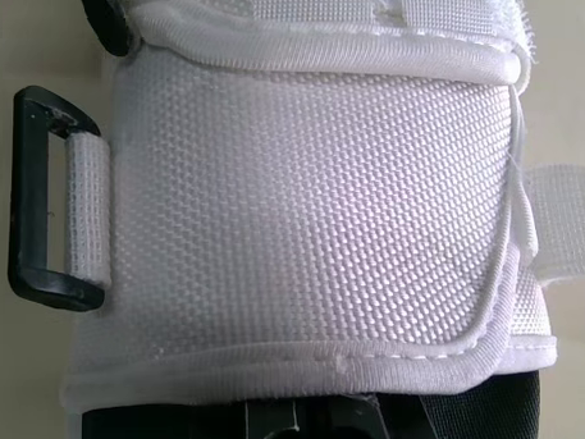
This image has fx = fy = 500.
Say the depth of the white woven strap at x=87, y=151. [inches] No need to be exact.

3

